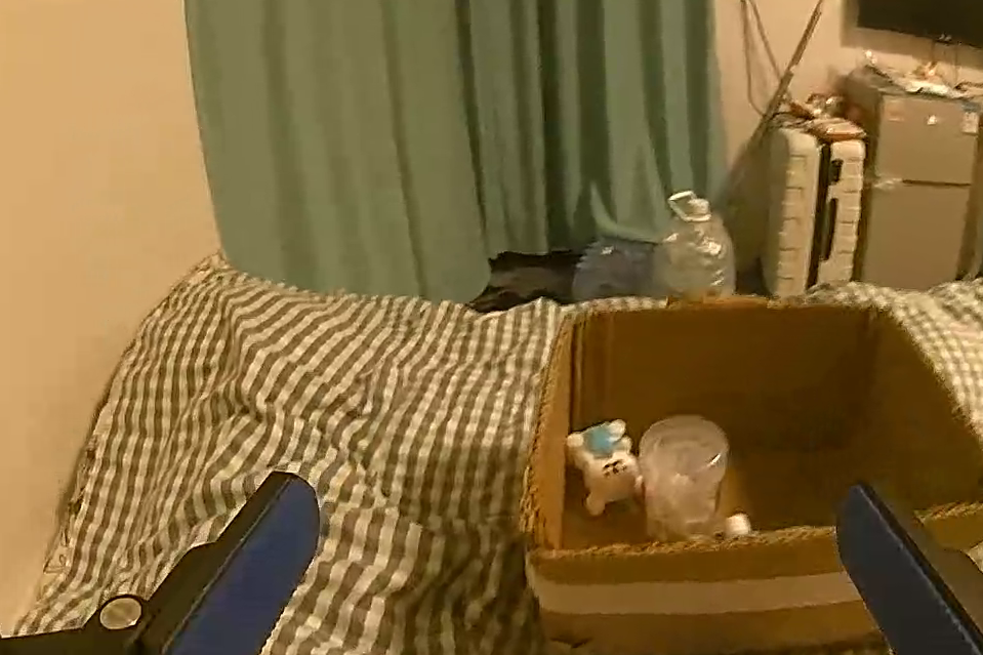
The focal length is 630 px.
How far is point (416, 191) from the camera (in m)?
1.80
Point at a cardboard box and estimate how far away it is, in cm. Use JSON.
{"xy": [704, 604], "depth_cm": 30.9}
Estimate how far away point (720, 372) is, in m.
0.51
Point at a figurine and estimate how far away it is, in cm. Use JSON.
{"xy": [604, 465], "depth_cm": 49.0}
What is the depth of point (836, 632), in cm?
33.4
